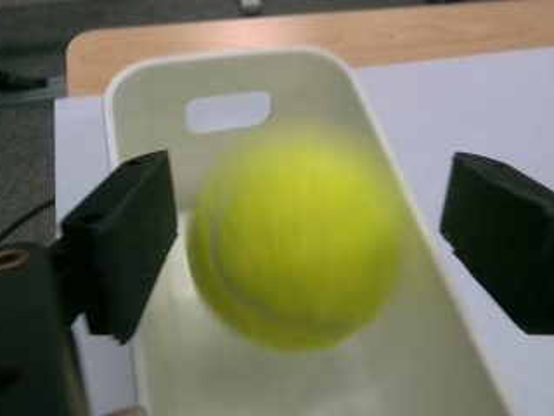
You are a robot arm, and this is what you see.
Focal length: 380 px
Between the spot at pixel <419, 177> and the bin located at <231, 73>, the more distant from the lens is the spot at pixel <419, 177>.
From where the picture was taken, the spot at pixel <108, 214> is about 7 centimetres away.
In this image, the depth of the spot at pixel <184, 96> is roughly 17 centimetres.
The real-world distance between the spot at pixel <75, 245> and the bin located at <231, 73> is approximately 11 centimetres.
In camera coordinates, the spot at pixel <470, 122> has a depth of 29 centimetres.
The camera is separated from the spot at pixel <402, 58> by 35 centimetres.
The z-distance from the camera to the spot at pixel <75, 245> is 7 centimetres.
